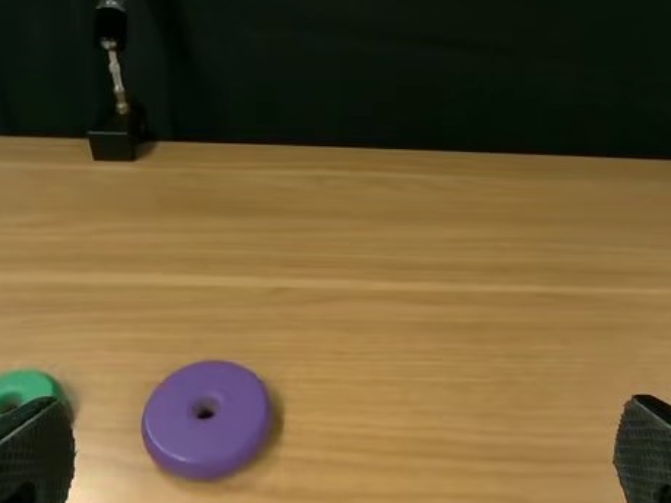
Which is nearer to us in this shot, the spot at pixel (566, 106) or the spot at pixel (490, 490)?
spot at pixel (490, 490)
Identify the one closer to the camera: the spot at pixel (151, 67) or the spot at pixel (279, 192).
spot at pixel (279, 192)
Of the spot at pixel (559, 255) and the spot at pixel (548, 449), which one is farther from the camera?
spot at pixel (559, 255)
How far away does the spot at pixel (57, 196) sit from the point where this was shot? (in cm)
55.4
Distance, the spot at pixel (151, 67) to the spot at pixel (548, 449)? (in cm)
62.0
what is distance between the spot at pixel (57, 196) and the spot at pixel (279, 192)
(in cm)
21.7
